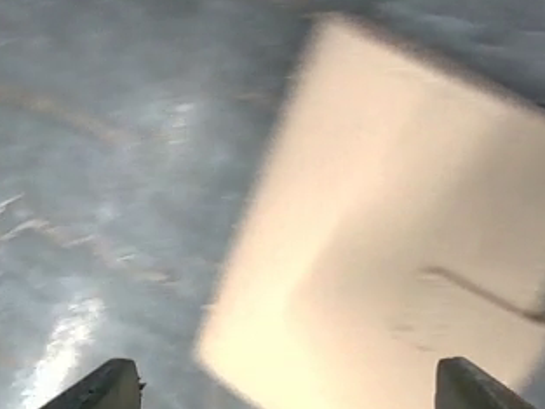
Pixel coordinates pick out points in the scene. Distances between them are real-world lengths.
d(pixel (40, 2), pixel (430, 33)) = 10.8 centimeters
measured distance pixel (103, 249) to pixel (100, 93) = 4.9 centimeters
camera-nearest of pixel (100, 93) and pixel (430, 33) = pixel (430, 33)
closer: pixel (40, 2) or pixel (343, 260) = pixel (343, 260)
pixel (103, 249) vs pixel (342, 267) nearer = pixel (342, 267)
